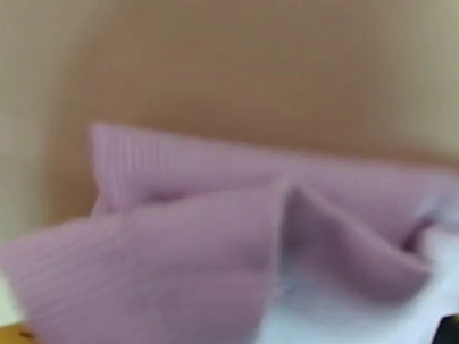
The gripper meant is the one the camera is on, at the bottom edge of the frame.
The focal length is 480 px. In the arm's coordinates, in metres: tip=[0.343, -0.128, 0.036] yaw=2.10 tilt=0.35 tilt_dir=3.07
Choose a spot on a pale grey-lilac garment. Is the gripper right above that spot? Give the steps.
Pale grey-lilac garment: at (244, 294)
Where the gripper would land: (245, 273)
Offset right in the image ≈ -0.007 m
Offset up in the image ≈ 0.019 m (measured in the arm's xy plane; from this camera angle, the point appears below the landing spot)
Image right, in the arm's axes = (cos(yaw), sin(yaw)) = (cos(2.10), sin(2.10)) = (-0.505, 0.863)
Image up, in the arm's axes = (-sin(yaw), cos(yaw)) = (-0.863, -0.505)
Move = offset right × image right + offset up × image up = -0.007 × (-0.505, 0.863) + 0.019 × (-0.863, -0.505) = (-0.013, -0.016) m
Target = tip + move = (0.343, -0.128) + (-0.013, -0.016) = (0.330, -0.144) m
Length of the move = √((-0.013)² + (-0.016)²) = 0.021 m
Lined up (within 0.02 m)? 0.021 ≥ 0.02, so no
